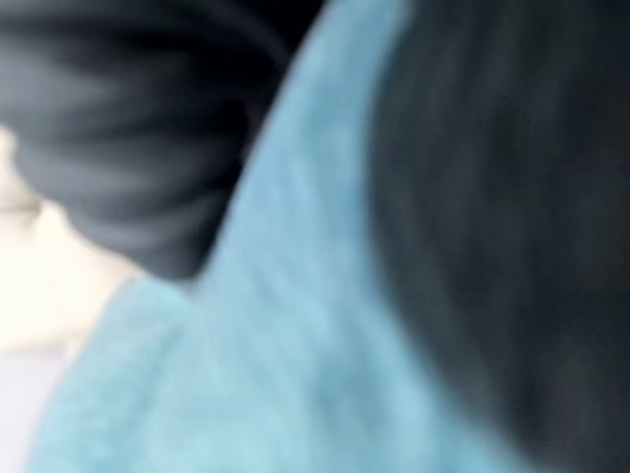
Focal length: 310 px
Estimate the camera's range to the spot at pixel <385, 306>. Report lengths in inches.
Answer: 2.6 in
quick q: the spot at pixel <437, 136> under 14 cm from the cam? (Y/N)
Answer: Y
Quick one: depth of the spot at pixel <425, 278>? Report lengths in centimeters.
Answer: 6.5 cm
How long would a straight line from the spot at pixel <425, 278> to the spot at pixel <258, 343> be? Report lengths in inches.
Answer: 1.6 in
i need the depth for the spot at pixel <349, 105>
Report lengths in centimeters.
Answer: 7.6 cm
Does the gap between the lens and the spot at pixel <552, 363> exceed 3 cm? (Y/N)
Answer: Y
